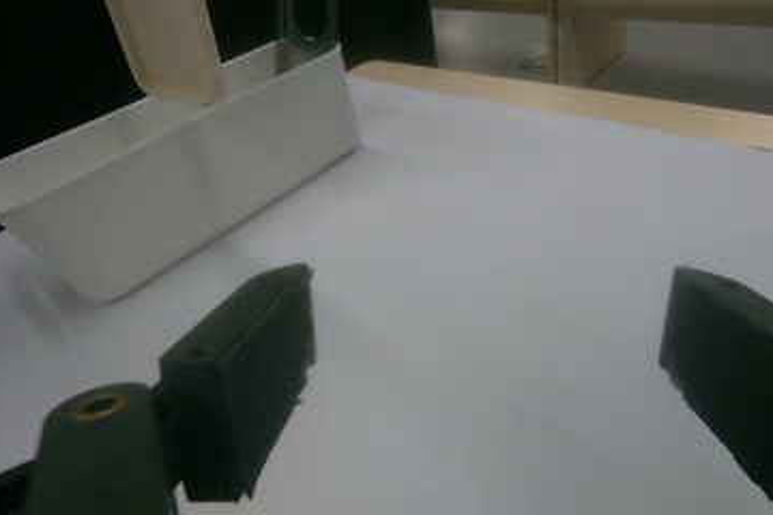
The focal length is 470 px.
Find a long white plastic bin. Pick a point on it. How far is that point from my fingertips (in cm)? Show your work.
Where the fingertips would meet: pixel (482, 284), depth: about 11.2 cm
Long white plastic bin: pixel (112, 198), depth: about 31.4 cm
Forward = object depth - fingertip depth = 31.4 - 11.2 = 20.2 cm
Right of the fingertips: about -23.4 cm
Down from the fingertips: about -4.6 cm
Straight-line distance = sqrt(forward^2 + right^2 + down^2) = sqrt(20.2^2 + (-23.4)^2 + (-4.6)^2) = 31.3 cm
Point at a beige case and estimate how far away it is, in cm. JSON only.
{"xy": [164, 26], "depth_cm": 29.5}
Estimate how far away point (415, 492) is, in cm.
20.7
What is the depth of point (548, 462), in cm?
20.7
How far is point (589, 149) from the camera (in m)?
0.388
